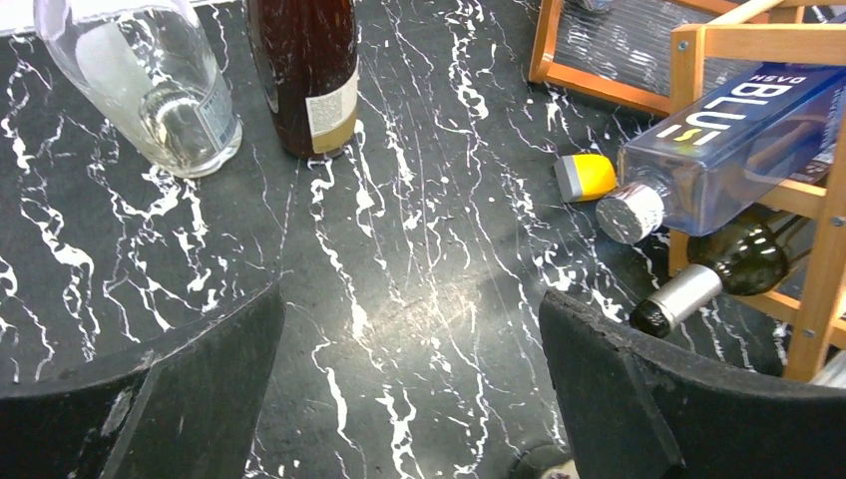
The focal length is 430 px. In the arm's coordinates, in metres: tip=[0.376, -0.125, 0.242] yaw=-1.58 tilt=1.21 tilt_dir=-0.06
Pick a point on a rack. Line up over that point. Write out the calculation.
Rack: pixel (747, 34)
Going straight down, the gripper lands at: (372, 352)
Offset right in the picture ≈ 0.219 m
Offset up in the picture ≈ 0.184 m
Picture right, in the arm's axes = (cos(yaw), sin(yaw)) = (cos(-1.58), sin(-1.58)) = (-0.009, -1.000)
Picture up, in the arm's axes = (-sin(yaw), cos(yaw)) = (1.000, -0.009)
Move = offset right * picture right + offset up * picture up = 0.219 * (-0.009, -1.000) + 0.184 * (1.000, -0.009) = (0.182, -0.221) m
New position = tip + move = (0.376, -0.125) + (0.182, -0.221) = (0.558, -0.346) m
Length of the move = sqrt(0.182^2 + (-0.221)^2) = 0.286 m
Lined up before moving (within 0.02 m)? 0.286 >= 0.02, so no
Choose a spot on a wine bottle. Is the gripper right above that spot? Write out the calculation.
Wine bottle: pixel (300, 30)
Going straight down, the gripper lands at: (372, 352)
Offset right in the picture ≈ -0.059 m
Offset up in the picture ≈ 0.173 m
Picture right, in the arm's axes = (cos(yaw), sin(yaw)) = (cos(-1.58), sin(-1.58)) = (-0.009, -1.000)
Picture up, in the arm's axes = (-sin(yaw), cos(yaw)) = (1.000, -0.009)
Move = offset right * picture right + offset up * picture up = -0.059 * (-0.009, -1.000) + 0.173 * (1.000, -0.009) = (0.174, 0.057) m
New position = tip + move = (0.376, -0.125) + (0.174, 0.057) = (0.550, -0.068) m
Length of the move = sqrt(0.174^2 + 0.057^2) = 0.183 m
Lined up (within 0.02 m)? 0.183 >= 0.02, so no
